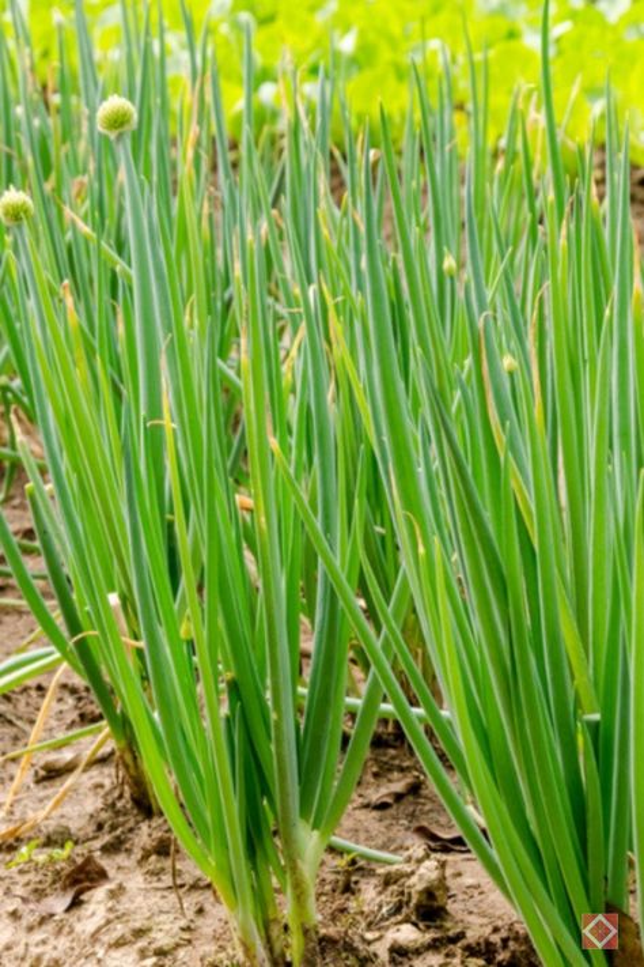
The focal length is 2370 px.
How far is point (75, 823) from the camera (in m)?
1.533
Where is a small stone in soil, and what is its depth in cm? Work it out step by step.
Pixel: (427, 890)
Edge pixels: (423, 920), (432, 860)
Size in pixels = √((432 − 423)² + (920 − 860)²) = 61 px
Real size ≈ 3.4 cm
Depth = focal length × real size ÷ size in pixels = 2370 × 3.4 ÷ 61 = 132.1 cm
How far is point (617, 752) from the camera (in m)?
1.152
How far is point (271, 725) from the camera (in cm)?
127.4
